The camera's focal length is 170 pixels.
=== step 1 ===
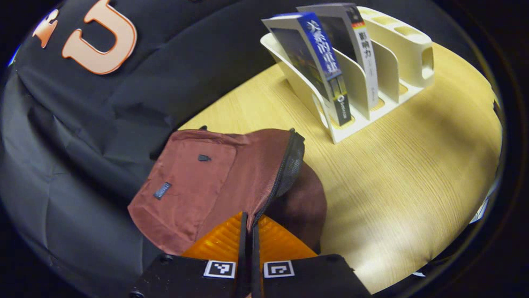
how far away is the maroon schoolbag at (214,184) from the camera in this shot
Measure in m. 0.298
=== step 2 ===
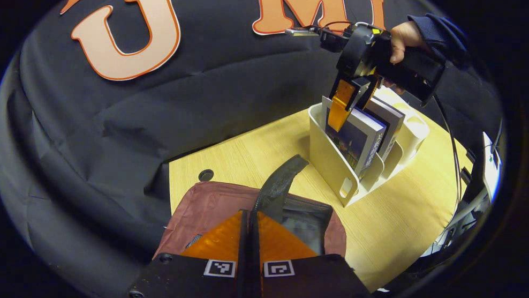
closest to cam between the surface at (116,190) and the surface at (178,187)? surface at (116,190)
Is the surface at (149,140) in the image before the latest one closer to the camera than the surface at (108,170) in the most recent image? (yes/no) No
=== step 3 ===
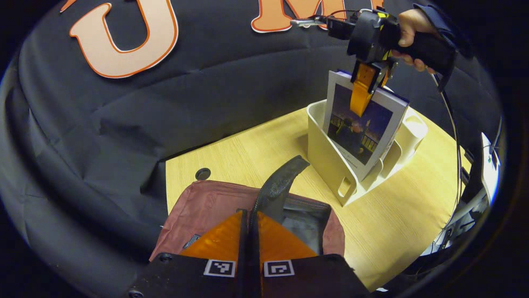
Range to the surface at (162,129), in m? 0.474
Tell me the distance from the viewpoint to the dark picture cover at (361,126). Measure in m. 0.297
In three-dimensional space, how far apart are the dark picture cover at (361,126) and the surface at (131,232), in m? 0.720
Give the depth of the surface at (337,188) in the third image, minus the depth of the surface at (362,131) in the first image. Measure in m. 0.116
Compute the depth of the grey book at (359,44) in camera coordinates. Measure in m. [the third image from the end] 0.189
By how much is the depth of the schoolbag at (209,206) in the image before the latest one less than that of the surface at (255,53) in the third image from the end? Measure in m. 0.152
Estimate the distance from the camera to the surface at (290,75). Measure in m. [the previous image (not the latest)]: 0.508
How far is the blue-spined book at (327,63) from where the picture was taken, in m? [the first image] 0.207
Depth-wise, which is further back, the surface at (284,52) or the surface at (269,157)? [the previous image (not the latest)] surface at (269,157)
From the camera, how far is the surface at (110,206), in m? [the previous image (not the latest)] 0.350
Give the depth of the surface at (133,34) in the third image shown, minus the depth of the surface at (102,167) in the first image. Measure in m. -0.218
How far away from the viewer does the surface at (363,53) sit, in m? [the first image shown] 0.201
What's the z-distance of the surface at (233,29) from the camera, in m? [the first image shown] 0.396
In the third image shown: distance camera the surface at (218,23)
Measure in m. 0.285
